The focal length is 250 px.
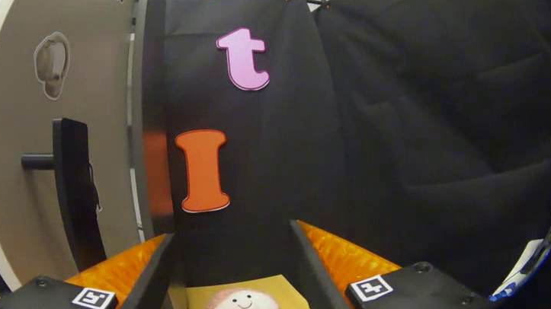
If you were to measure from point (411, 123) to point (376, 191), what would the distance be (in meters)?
0.293

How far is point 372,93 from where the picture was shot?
81.7 centimetres

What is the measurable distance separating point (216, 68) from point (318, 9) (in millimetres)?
644

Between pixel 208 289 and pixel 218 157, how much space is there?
1.944 feet

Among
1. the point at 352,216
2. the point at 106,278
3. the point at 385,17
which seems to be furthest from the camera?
the point at 352,216

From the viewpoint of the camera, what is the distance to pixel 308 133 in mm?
898

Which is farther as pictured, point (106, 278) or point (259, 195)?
point (259, 195)

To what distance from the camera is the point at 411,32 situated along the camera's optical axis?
2.041ft

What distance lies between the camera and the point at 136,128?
10.69 inches

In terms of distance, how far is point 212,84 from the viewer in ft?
2.572

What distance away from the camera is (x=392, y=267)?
3.61 inches

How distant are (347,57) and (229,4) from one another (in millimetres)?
557

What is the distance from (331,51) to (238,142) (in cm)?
60.2

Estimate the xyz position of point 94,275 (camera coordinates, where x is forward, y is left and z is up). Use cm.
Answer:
(7.7, 7.7, -6.8)

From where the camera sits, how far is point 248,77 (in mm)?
831

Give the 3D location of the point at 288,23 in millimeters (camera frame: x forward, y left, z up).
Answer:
(914, -84, 634)

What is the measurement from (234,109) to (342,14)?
670 millimetres

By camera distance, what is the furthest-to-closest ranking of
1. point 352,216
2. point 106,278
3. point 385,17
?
point 352,216, point 385,17, point 106,278

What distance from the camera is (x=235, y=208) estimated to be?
2.696 ft

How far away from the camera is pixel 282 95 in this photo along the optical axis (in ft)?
2.868

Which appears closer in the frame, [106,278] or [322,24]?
[106,278]

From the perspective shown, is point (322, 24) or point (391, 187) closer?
point (391, 187)

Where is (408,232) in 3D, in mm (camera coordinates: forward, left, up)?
(701, -463, -305)
